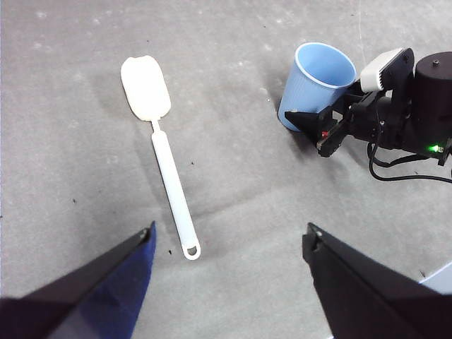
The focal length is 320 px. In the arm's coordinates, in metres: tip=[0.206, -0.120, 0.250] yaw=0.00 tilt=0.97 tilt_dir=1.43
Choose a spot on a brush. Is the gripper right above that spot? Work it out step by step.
Brush: at (166, 166)
Where the gripper would land: (185, 335)
Error right in the image ≈ -0.039 m
Error up in the image ≈ 0.179 m
Image right, in the arm's axes = (cos(yaw), sin(yaw)) = (cos(0.00), sin(0.00)) = (1.000, 0.000)
Image up, in the arm's axes = (-sin(yaw), cos(yaw)) = (0.000, 1.000)
Move = error right × image right + error up × image up = -0.039 × (1.000, 0.000) + 0.179 × (0.000, 1.000) = (-0.039, 0.179) m
New position = tip + move = (0.206, -0.120) + (-0.039, 0.179) = (0.167, 0.059) m
Distance to move = √((-0.039)² + 0.179²) = 0.183 m
Lined up (within 0.02 m)? 0.183 ≥ 0.02, so no
